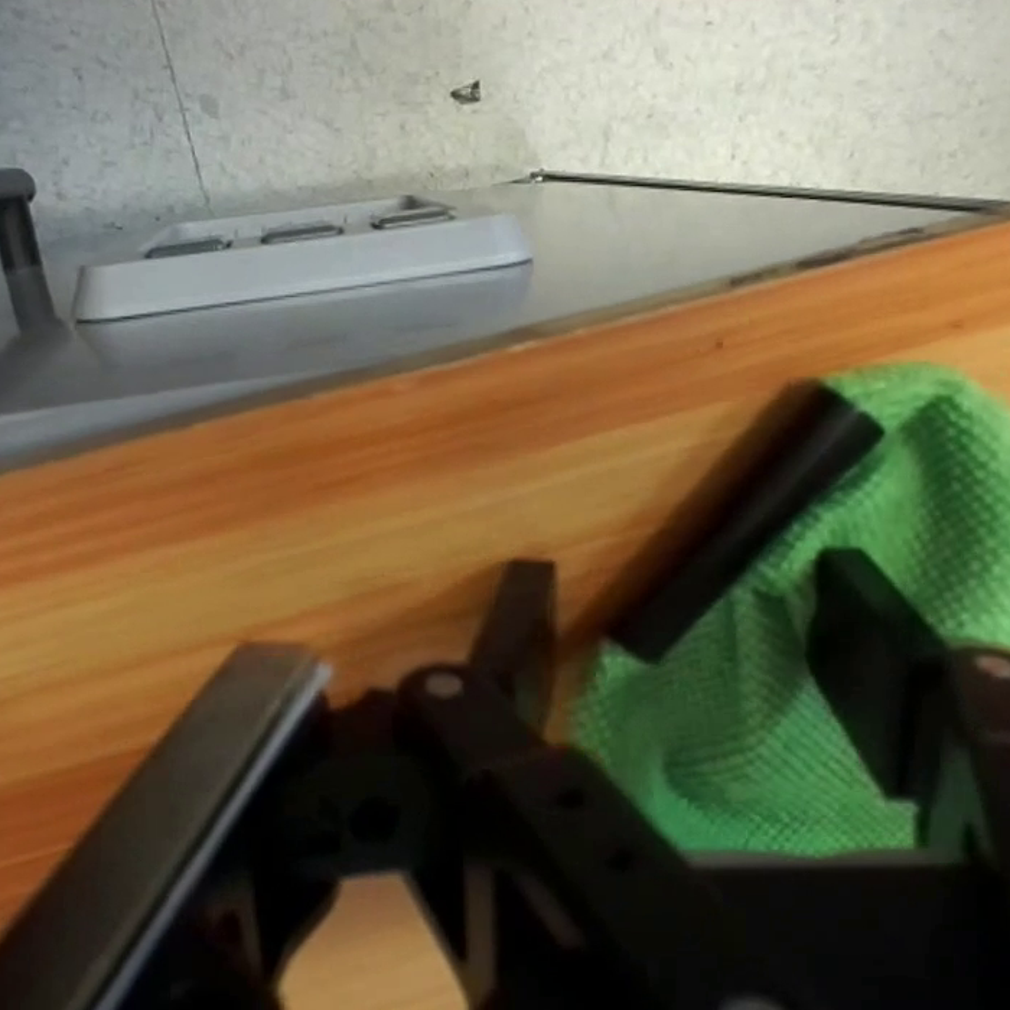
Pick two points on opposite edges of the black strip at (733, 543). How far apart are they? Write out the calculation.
Physical span ~ 5.1 cm
Opposite edges: (639, 655), (851, 404)
Span in pixels = sqrt((851 - 639)**2 + (655 - 404)**2) = 329 px
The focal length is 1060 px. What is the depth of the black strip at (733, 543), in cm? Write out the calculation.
Distance = focal length * physical span / span in pixels = 1060 * 5.1 / 329 = 16.4 cm
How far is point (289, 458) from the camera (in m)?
0.160
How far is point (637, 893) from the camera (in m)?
0.083
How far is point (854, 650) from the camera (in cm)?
15.0
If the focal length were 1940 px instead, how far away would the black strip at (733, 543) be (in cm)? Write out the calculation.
Distance = focal length * physical span / span in pixels = 1940 * 5.1 / 329 = 30.1 cm
